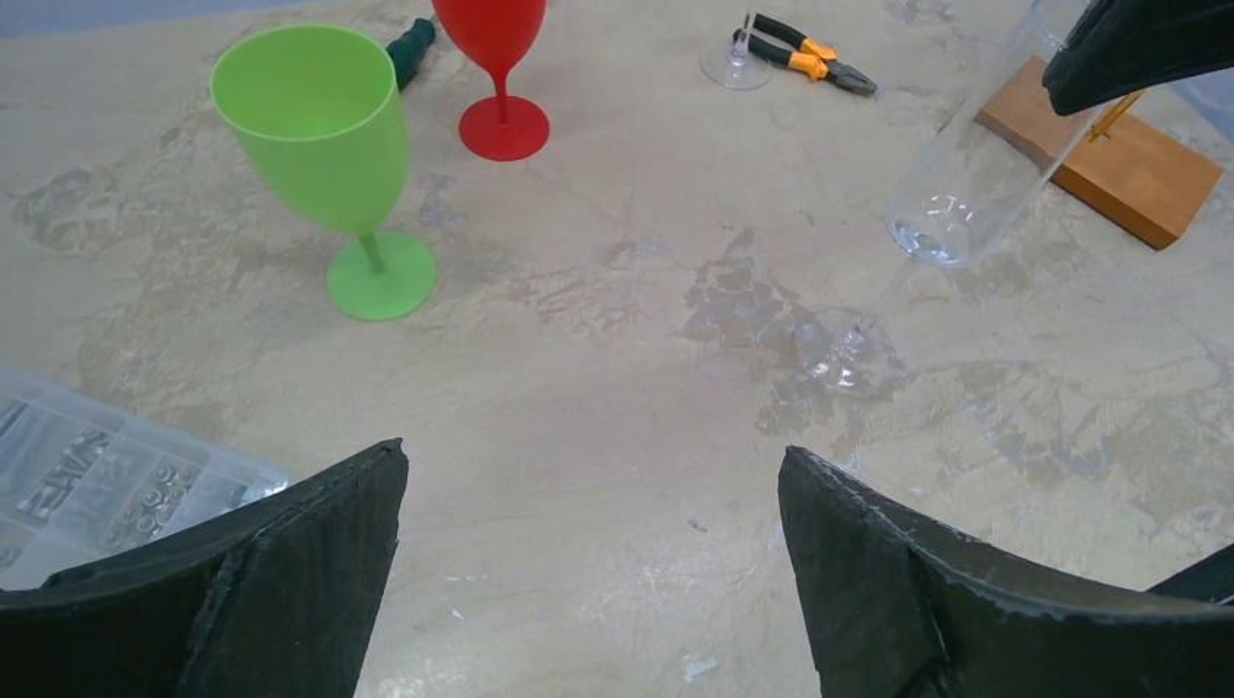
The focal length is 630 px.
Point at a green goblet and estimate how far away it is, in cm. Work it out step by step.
Position in the image: (301, 80)
Opposite edges: (284, 200), (405, 128)
Apparent size = sqrt((405 - 284)**2 + (200 - 128)**2) = 141 px
Actual size ~ 7.2 cm
Distance from the camera = focal length * actual size / apparent size = 630 * 7.2 / 141 = 32.2 cm
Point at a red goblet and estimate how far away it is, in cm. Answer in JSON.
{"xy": [499, 134], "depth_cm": 51.4}
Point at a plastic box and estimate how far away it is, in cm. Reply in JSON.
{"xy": [114, 480], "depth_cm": 32.8}
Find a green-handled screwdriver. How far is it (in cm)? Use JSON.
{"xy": [409, 47], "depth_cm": 52.5}
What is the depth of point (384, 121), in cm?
30.4
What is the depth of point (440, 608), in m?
0.35
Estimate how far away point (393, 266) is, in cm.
44.2
